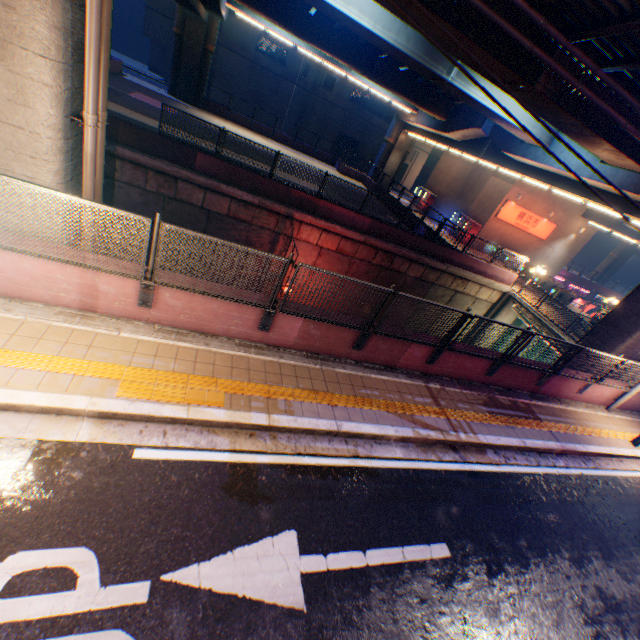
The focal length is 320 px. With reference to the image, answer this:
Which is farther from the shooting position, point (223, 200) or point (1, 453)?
point (223, 200)

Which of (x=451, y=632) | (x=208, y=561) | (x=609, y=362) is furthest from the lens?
(x=609, y=362)

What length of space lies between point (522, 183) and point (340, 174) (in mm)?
16746

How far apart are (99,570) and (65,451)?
1.59m

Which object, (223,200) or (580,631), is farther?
(223,200)

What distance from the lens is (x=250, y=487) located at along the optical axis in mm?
4879

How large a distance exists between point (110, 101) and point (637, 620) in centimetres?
2873

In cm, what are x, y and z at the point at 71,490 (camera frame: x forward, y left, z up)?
(397, 309, -212)

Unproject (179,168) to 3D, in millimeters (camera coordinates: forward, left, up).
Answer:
(13984, 6140, 6621)

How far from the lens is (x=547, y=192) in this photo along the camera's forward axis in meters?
27.6

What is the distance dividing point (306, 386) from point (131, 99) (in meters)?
25.2

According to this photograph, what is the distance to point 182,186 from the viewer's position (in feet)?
47.7

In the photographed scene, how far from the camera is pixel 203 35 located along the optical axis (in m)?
27.2

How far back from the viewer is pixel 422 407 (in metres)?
7.83

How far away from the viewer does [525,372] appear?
10.0m

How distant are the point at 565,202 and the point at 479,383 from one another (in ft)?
92.5

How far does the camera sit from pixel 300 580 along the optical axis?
4.19m

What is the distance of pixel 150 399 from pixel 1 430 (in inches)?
68.1

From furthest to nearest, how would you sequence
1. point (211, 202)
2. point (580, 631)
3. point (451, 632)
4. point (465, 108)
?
point (465, 108) → point (211, 202) → point (580, 631) → point (451, 632)

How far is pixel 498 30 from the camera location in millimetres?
9211

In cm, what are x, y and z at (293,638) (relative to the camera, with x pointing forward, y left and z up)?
(372, 31, -370)

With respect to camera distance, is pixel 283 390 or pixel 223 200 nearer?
pixel 283 390

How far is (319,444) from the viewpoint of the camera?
599cm
